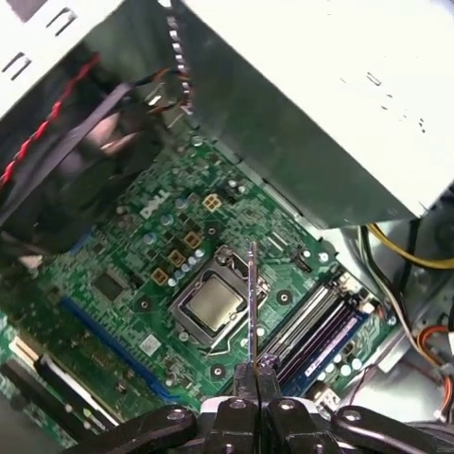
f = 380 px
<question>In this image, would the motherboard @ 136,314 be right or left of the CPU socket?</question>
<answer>Left</answer>
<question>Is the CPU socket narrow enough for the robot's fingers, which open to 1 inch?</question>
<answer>No</answer>
